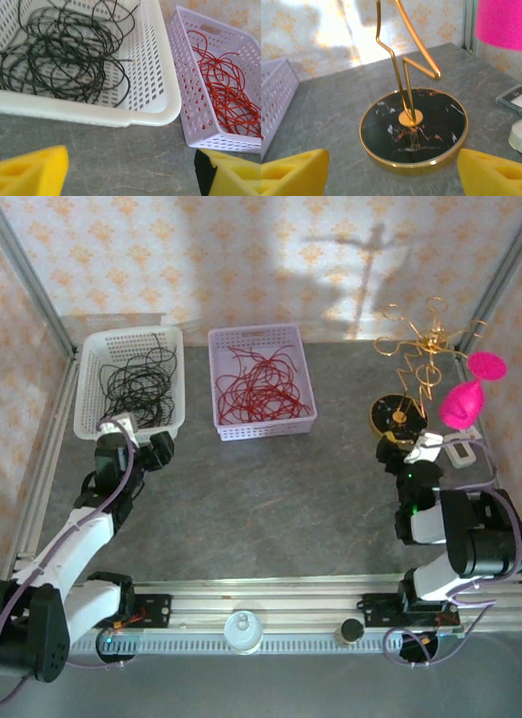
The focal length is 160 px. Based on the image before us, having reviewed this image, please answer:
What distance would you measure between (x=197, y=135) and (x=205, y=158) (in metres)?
0.184

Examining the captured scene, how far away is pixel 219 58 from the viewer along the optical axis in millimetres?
451

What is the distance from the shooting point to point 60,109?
0.425ft

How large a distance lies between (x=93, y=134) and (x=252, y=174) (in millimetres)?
197

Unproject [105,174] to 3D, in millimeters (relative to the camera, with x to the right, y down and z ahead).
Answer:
(-30, 101, 211)

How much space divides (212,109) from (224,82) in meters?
0.243

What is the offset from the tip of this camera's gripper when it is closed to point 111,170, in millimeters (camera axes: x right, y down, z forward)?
(-25, 63, 122)

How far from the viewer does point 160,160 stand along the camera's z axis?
9.70 inches

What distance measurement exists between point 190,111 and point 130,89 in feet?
0.362

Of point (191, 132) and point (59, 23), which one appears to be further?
point (59, 23)

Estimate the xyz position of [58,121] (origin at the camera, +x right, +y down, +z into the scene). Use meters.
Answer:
(-0.100, 0.032, 0.227)

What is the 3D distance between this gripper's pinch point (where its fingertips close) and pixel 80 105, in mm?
66

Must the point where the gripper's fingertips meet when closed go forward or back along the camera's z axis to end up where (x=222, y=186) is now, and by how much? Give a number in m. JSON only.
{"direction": "back", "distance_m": 0.027}

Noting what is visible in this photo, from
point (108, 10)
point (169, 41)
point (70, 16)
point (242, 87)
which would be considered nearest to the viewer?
point (70, 16)

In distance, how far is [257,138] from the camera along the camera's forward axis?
22.3 cm

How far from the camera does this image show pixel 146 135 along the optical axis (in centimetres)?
26.2

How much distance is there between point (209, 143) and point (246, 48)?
1.176ft

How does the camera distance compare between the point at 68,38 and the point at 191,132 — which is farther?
the point at 68,38

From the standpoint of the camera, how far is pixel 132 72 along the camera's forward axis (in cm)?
28.4

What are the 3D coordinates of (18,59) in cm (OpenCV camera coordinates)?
(-16.5, -5.8, 23.9)

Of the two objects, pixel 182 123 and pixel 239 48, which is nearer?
pixel 182 123

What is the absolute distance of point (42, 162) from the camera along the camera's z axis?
7.6 centimetres

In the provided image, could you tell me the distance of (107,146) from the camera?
9.11 inches

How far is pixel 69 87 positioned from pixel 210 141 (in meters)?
0.232

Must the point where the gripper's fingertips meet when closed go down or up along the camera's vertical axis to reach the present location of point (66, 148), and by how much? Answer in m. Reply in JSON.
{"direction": "down", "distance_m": 0.031}

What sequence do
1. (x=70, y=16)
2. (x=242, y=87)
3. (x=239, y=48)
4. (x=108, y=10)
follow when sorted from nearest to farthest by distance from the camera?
(x=70, y=16) < (x=108, y=10) < (x=242, y=87) < (x=239, y=48)

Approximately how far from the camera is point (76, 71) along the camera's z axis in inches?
10.82
